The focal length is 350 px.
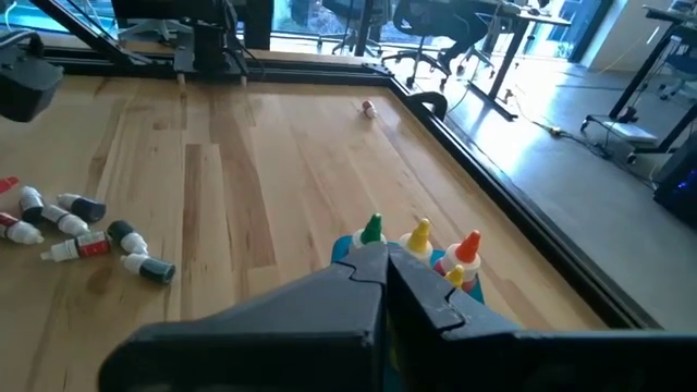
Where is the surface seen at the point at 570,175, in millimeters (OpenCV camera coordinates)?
(1547, -154, 2533)

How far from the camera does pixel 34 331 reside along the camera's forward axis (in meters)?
0.269

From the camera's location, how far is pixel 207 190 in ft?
1.399

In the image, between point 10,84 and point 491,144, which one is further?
point 491,144

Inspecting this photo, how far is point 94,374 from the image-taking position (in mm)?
254

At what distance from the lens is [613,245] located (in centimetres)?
197.9

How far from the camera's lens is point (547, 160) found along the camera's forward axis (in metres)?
2.650

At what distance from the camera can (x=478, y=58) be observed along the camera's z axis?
3484 millimetres

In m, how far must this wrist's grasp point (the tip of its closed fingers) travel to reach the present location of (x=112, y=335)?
0.278

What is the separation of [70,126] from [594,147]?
11.347ft

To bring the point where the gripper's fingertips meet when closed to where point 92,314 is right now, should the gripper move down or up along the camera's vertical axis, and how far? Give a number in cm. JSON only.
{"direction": "down", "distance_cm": 7.7}

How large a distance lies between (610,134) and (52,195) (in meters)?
3.683

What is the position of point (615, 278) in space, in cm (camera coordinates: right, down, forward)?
(130.7, 40.7, 175.8)

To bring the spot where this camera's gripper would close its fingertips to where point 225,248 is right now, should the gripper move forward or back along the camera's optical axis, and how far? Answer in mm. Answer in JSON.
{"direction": "forward", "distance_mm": 255}

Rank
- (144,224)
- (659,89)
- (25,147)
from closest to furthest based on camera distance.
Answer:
(144,224), (25,147), (659,89)

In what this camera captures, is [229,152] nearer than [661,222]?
Yes

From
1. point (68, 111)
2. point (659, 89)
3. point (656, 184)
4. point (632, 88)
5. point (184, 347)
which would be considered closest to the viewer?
point (184, 347)

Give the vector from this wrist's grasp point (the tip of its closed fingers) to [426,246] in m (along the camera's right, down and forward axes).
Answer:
(0.044, 0.020, 0.165)

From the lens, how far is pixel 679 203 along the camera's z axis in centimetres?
240.4

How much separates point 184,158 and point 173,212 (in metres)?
0.107

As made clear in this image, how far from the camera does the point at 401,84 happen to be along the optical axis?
0.775m

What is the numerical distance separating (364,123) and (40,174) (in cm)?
45.7

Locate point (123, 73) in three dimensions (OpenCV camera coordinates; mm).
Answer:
(-399, -213, 602)

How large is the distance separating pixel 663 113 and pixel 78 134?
15.323 feet

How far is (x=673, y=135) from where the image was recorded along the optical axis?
2851 mm

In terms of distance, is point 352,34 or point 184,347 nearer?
point 184,347

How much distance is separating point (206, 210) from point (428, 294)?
1.239ft
